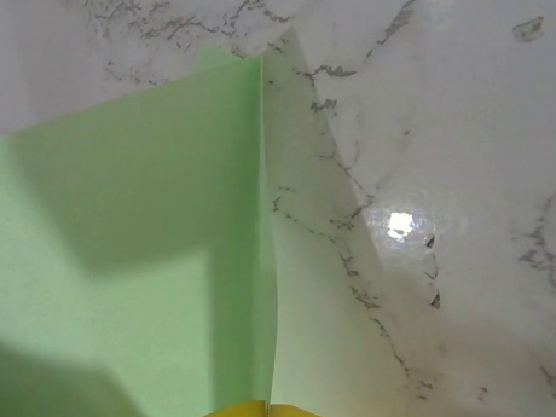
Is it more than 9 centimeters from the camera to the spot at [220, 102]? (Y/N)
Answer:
Y
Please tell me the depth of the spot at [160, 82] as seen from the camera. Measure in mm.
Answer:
It's 146 millimeters away.
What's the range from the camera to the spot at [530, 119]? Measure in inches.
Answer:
About 2.9 inches.
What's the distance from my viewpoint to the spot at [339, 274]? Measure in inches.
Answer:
The spot at [339, 274] sits about 3.8 inches away.
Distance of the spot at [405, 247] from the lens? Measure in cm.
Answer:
Close to 8.7 centimeters.
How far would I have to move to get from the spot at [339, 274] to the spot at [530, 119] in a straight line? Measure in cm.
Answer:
Somewhere around 4.5 centimeters.
